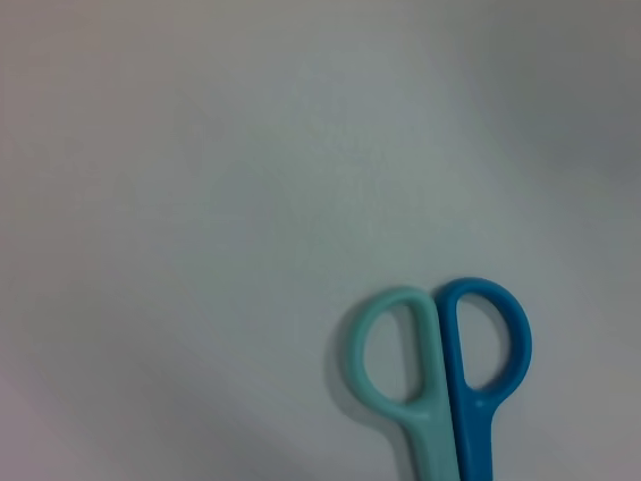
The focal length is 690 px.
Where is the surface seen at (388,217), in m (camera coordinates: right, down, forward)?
(0.019, -0.007, 0.196)

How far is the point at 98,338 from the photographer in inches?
6.91

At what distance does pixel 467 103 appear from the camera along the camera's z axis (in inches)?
8.06

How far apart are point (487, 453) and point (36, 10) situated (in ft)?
0.551

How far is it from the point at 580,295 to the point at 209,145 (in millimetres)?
118

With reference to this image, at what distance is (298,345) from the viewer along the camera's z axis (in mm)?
188

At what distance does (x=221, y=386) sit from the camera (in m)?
0.182

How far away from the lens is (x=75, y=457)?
0.172 metres

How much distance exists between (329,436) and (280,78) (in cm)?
9.9

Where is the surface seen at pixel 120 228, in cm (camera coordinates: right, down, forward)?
(-5.2, -0.3, 17.9)

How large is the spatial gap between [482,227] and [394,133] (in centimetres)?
3.8

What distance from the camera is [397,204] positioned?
0.197m

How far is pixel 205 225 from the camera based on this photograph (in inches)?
7.24

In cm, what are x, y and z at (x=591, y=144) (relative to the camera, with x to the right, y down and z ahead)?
(8.2, -2.9, 21.3)

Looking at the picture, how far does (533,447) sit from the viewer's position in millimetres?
203

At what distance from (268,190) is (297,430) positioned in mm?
66

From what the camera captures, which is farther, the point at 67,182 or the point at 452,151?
the point at 452,151

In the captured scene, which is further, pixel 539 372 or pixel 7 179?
pixel 539 372

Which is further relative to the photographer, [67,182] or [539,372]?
[539,372]

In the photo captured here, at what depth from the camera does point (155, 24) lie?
184 mm
